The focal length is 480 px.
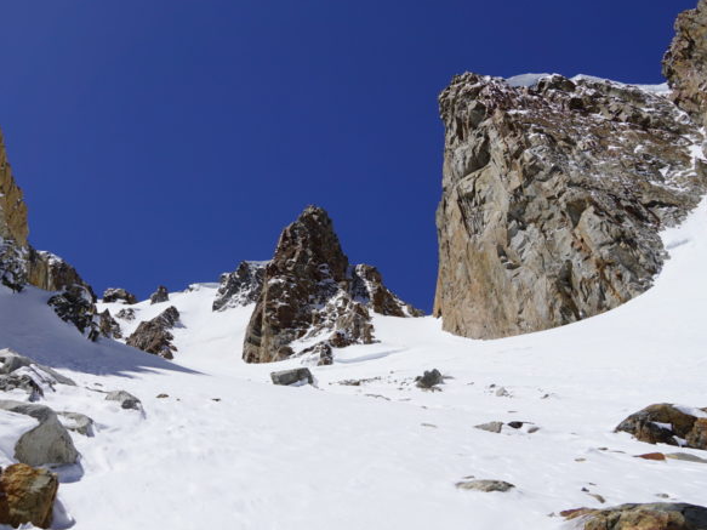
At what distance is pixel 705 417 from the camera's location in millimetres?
10904

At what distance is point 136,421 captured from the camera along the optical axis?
8.23m

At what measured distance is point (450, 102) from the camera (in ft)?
181

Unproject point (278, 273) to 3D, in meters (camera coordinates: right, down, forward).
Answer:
(-10.01, 1.15, 62.70)

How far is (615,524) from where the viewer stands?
14.9 ft

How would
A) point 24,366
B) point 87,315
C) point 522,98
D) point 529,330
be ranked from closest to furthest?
1. point 24,366
2. point 87,315
3. point 529,330
4. point 522,98

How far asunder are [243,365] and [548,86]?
42463 millimetres

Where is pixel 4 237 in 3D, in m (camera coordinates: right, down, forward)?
(-21.38, -1.70, 27.75)

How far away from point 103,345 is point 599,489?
2241cm

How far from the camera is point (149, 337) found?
236 ft

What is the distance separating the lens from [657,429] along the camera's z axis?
11021 millimetres

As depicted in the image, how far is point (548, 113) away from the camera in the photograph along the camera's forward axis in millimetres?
48729

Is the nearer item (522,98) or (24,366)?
(24,366)

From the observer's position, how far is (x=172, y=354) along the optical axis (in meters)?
65.6

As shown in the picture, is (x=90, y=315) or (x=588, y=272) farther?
(x=588, y=272)

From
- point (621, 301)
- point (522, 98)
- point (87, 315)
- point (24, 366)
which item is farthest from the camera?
point (522, 98)

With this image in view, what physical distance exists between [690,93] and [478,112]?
18.8 meters

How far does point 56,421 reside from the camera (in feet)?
19.0

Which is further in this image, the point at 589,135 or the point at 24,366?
the point at 589,135

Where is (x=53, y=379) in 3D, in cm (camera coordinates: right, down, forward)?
(-652, 248, 992)

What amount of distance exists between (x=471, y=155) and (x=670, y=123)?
17.2 metres

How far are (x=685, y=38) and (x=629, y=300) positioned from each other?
32567 millimetres

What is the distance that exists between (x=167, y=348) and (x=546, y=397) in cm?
5937
